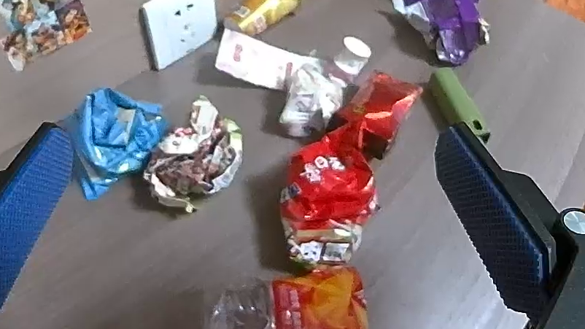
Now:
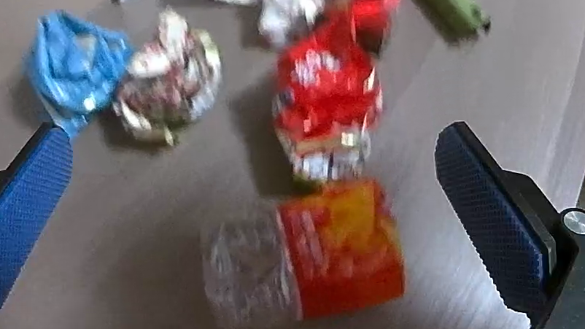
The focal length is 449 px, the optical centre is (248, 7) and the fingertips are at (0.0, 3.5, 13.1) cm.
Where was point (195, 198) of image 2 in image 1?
[204, 262]
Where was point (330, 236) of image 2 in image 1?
[310, 312]
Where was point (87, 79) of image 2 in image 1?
[124, 148]
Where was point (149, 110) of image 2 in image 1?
[175, 183]
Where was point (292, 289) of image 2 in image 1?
out of view
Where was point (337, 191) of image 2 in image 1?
[324, 275]
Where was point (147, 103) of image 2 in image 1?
[174, 177]
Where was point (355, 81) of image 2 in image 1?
[355, 184]
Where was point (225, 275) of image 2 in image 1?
out of view
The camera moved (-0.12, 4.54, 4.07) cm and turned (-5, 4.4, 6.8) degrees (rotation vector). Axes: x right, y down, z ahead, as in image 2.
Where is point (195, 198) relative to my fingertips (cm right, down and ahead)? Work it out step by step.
Same point in image 1: (204, 262)
Lens distortion: too large to triangulate
Estimated depth ≈ 26.9 cm
Right of the camera ≈ -3.4 cm
Down from the camera ≈ 12.3 cm
From the fingertips = (right, down, depth) − fingertips = (-3.4, 12.3, 26.9) − (0.0, 3.5, 13.1) = (-3.4, 8.8, 13.8) cm
Is that point where the fingertips would close? no
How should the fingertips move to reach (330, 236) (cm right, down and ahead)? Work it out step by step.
Same point in image 1: (310, 312)
Lens distortion: too large to triangulate
Estimated depth ≈ 20.0 cm
Right of the camera ≈ 4.1 cm
Down from the camera ≈ 11.4 cm
From the fingertips = (right, down, depth) − fingertips = (4.1, 11.4, 20.0) − (0.0, 3.5, 13.1) = (4.1, 7.9, 6.9) cm
Is that point where the fingertips would close? no
